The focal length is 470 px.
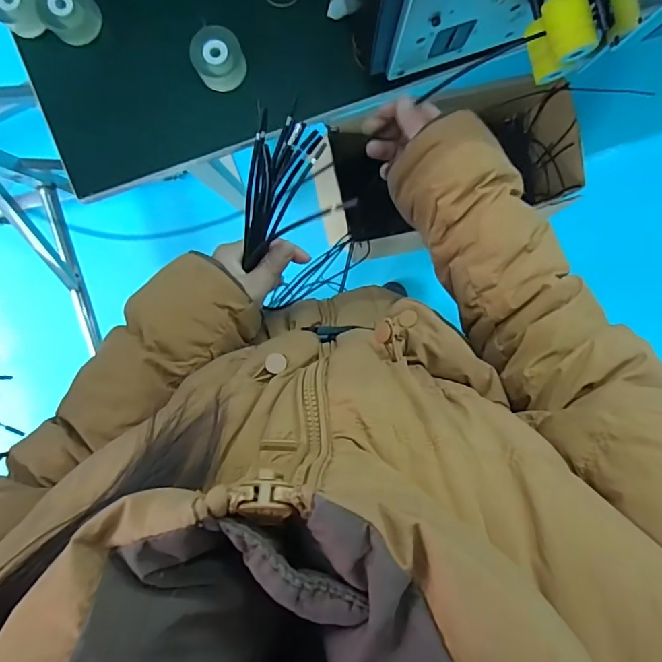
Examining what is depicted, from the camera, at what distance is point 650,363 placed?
0.324m

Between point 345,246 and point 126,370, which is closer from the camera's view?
point 126,370

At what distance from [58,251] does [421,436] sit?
1.169 m

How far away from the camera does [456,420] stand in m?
0.247

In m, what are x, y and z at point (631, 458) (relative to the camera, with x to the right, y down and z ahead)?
(0.148, 0.063, 0.230)

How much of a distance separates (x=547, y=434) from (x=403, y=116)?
12.19 inches

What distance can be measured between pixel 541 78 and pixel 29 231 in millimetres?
1074

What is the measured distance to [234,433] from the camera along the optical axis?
0.780ft

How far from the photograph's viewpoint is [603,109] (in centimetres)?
151.6

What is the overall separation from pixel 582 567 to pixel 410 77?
522 millimetres

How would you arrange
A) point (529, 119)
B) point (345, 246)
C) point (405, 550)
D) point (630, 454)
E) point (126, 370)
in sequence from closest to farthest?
point (405, 550) < point (630, 454) < point (126, 370) < point (345, 246) < point (529, 119)

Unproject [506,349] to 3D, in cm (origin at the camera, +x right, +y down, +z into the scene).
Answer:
(14.0, 1.5, 37.5)

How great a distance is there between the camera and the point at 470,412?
260 millimetres

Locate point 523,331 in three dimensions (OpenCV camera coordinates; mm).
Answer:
(150, 0, 366)

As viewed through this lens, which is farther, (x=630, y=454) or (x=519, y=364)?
(x=519, y=364)

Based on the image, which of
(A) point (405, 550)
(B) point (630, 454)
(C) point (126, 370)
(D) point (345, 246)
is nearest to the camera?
(A) point (405, 550)

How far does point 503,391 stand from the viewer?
364mm

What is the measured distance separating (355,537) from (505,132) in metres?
1.312

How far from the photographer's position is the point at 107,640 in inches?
3.67

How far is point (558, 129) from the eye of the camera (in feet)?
3.509

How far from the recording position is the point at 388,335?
0.296 m

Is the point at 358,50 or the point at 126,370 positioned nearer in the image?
the point at 126,370

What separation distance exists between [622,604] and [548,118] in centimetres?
117.8
